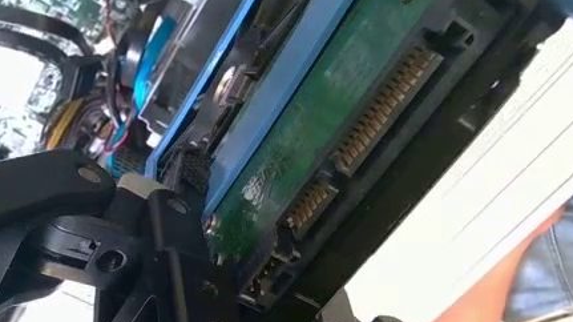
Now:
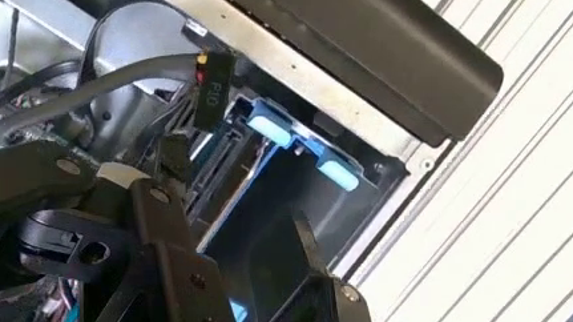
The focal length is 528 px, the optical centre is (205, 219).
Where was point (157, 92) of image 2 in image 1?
out of view
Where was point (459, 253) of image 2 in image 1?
hidden
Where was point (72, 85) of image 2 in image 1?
out of view
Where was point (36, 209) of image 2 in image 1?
on the gripper
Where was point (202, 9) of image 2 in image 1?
out of view
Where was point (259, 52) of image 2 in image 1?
out of view
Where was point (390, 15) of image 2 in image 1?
out of view
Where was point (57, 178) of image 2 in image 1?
on the gripper
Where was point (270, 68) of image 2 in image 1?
out of view
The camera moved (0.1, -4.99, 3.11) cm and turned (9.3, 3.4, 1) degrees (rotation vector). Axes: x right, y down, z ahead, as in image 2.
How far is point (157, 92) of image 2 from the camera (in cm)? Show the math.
Same point in image 1: out of view, so can't triangulate
Estimated depth ≈ 24.3 cm
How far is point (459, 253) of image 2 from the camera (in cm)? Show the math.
Same point in image 1: hidden, so can't triangulate
Estimated depth ≈ 39.7 cm
